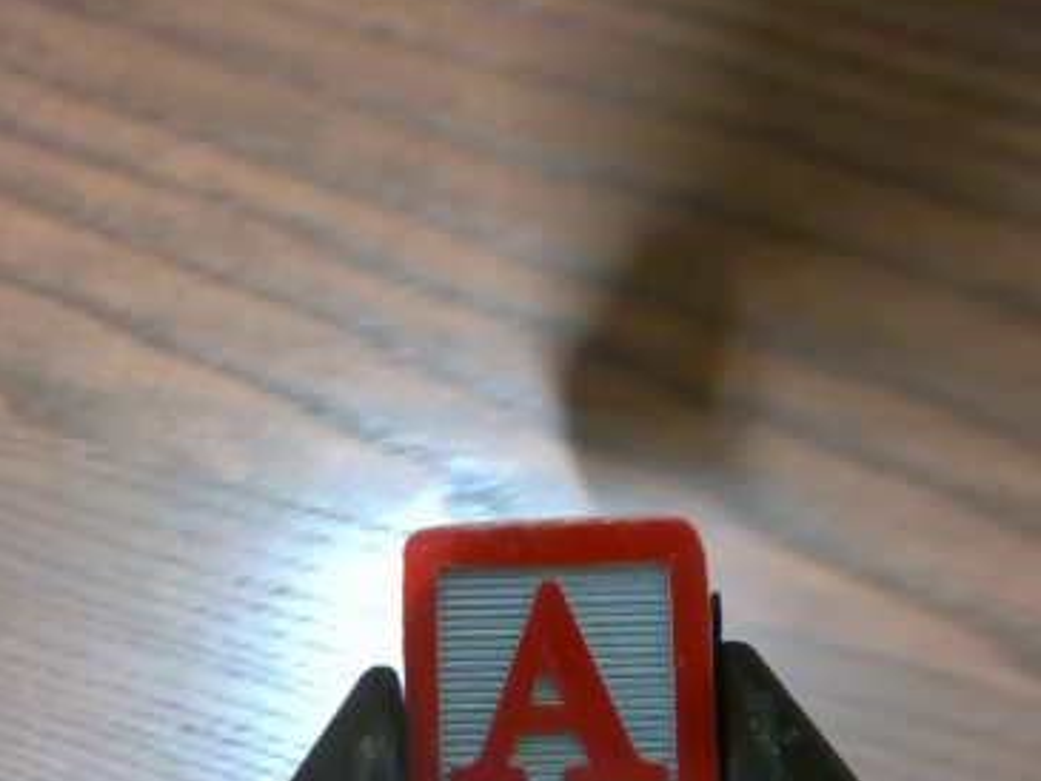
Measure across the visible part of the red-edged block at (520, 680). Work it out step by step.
Real size ≈ 2.9 cm
Opposite edges: (409, 685), (711, 673)
Size in the image = √((711 − 409)² + (685 − 673)²) = 302 px
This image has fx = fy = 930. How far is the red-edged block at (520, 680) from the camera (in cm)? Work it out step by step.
Distance = focal length × real size ÷ size in the image = 930 × 2.9 ÷ 302 = 8.9 cm
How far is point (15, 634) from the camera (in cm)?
17.2
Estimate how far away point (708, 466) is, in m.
0.148
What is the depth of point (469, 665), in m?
0.088
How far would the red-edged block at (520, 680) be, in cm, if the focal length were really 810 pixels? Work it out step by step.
Distance = focal length × real size ÷ size in the image = 810 × 2.9 ÷ 302 = 7.8 cm
